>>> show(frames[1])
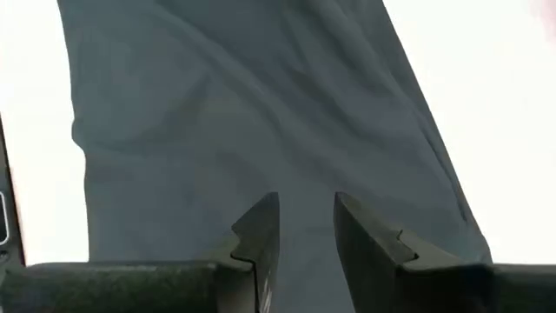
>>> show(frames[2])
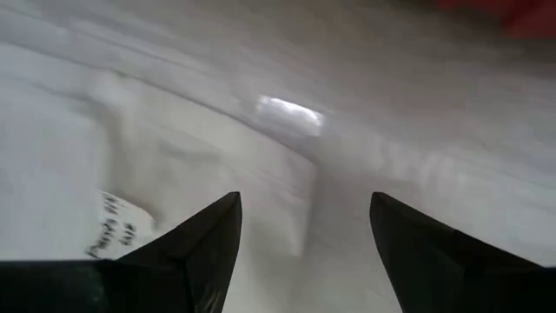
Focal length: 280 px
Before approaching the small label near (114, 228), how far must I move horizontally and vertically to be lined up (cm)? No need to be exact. 11cm to the left, 4cm down
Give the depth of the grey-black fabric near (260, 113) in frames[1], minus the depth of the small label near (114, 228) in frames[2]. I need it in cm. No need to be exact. 6cm
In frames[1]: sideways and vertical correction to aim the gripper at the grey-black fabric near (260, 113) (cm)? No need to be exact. 3cm to the left, 1cm up
